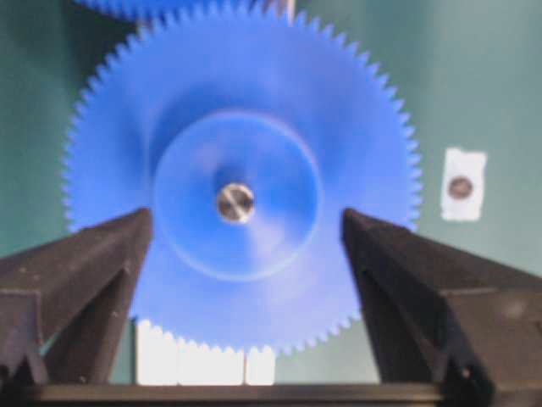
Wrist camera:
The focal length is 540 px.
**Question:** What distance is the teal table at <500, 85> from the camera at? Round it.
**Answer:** ~23 centimetres.

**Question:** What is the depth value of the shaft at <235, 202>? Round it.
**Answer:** ~16 centimetres.

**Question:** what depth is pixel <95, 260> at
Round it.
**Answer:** ~11 centimetres.

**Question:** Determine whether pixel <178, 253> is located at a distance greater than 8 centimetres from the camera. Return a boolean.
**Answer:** True

